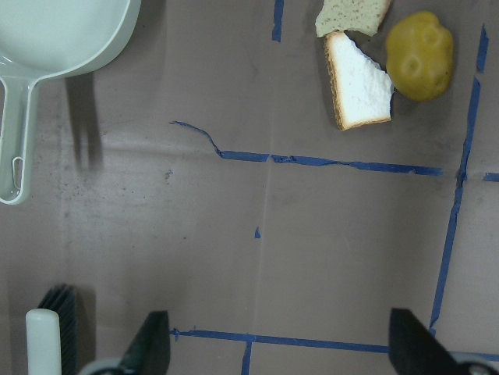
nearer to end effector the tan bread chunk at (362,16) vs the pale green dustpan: The tan bread chunk.
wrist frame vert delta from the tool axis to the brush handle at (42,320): Down 12.5 centimetres.
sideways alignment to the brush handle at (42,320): Left 25.5 centimetres.
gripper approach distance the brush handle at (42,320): 24.7 centimetres.
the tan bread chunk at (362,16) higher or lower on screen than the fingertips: Higher.
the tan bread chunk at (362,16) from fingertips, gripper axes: Right 11.1 centimetres, then up 21.9 centimetres, then forward 26.7 centimetres.
